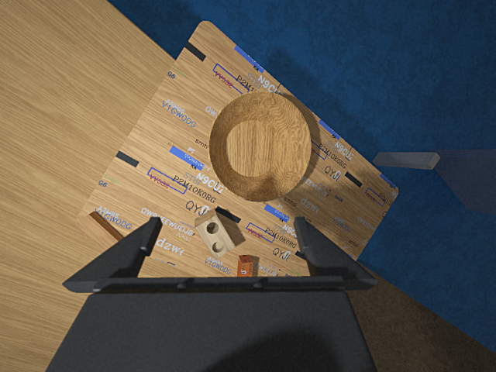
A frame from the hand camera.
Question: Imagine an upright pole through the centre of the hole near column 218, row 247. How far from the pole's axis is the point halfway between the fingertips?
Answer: about 11 centimetres

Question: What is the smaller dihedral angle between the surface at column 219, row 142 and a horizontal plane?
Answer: about 60 deg

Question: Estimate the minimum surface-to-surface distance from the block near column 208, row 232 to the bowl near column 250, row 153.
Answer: about 5 centimetres

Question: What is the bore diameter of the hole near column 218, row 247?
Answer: about 2 centimetres

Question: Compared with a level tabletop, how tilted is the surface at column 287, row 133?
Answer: about 60 deg

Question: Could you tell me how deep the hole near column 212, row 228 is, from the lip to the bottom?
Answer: about 3 centimetres

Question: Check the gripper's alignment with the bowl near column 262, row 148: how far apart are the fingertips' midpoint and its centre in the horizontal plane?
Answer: about 10 centimetres

